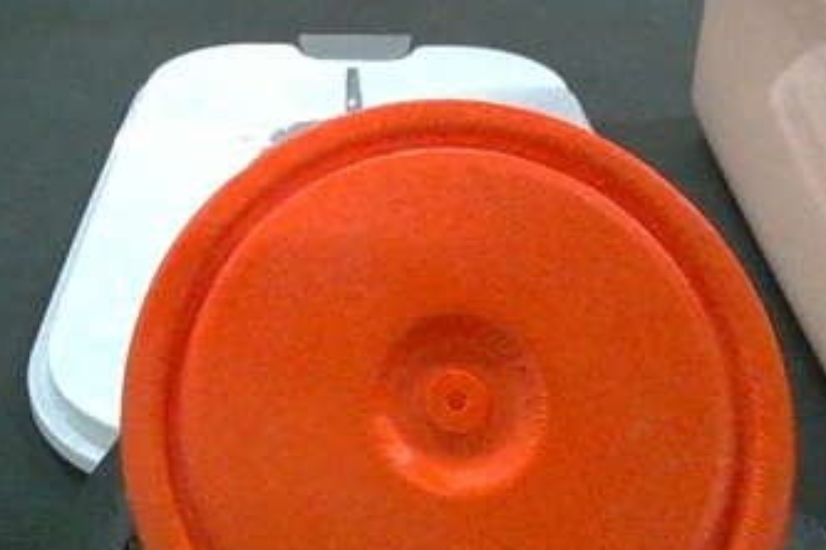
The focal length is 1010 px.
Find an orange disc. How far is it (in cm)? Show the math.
Position in the image: (460, 410)
Opposite edges: (122, 438), (792, 438)
Size in pixels = 792 - 122 = 670 px
True size: about 4.4 cm
Depth = focal length * true size / size in pixels = 1010 * 4.4 / 670 = 6.6 cm
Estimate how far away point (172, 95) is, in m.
0.541
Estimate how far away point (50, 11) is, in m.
0.693
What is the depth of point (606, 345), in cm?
6.7
